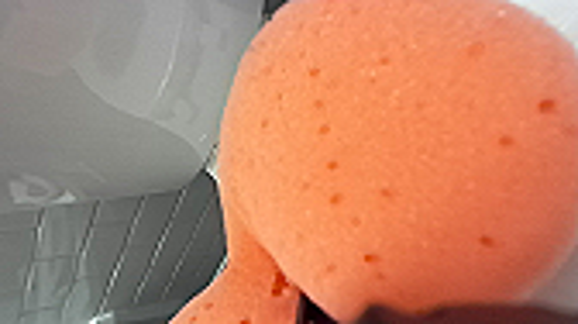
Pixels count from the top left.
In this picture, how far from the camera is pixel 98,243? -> approx. 24.8 inches
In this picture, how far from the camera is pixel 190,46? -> approx. 12.4 inches
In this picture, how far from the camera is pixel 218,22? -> approx. 12.5 inches
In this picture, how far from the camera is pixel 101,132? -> approx. 12.6 inches
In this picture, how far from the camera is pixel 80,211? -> approx. 22.2 inches
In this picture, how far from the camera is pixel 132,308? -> approx. 32.2 inches
